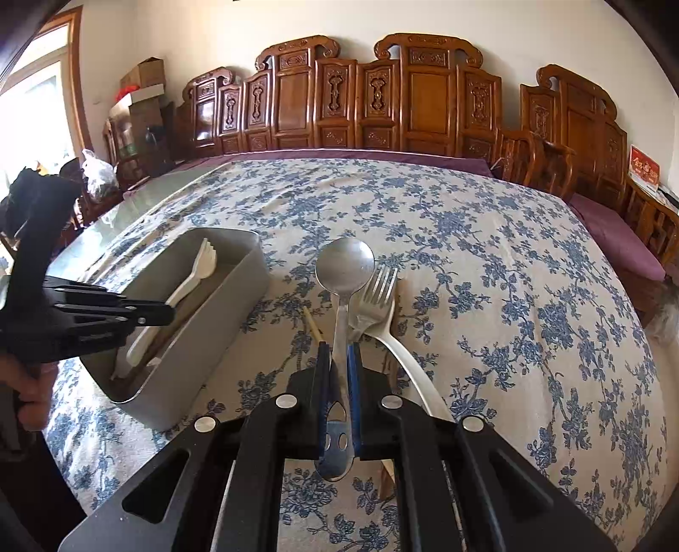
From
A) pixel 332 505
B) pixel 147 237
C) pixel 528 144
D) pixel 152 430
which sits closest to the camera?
pixel 332 505

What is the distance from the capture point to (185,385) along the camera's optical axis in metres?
0.166

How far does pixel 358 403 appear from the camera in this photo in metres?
0.079

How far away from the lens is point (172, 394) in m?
0.153

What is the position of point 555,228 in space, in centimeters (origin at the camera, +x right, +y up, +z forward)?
(39.8, 10.7, 34.5)

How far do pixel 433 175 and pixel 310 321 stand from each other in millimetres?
455

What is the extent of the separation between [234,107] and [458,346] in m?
1.741

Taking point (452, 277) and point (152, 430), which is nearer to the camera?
point (152, 430)

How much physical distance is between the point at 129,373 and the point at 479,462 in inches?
11.15

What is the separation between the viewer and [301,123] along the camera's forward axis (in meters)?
1.191

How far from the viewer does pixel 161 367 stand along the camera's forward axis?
5.57 inches

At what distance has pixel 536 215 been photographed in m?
0.379

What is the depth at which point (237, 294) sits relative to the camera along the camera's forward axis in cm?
21.8

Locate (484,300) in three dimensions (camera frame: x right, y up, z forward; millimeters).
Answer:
(150, -14, 237)

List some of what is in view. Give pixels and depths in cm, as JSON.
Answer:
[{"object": "blue floral cloth", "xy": [488, 276], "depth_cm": 26.4}, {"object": "metal fork", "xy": [376, 297], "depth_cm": 23.1}, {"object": "tray", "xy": [238, 297], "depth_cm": 22.1}, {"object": "metal spoon", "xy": [345, 268], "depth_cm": 18.4}, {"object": "white plastic spoon", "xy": [408, 361], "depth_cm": 17.3}]

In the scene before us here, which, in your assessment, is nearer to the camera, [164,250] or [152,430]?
[152,430]

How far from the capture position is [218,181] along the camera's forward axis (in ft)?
1.900

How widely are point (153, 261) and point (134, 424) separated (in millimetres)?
173
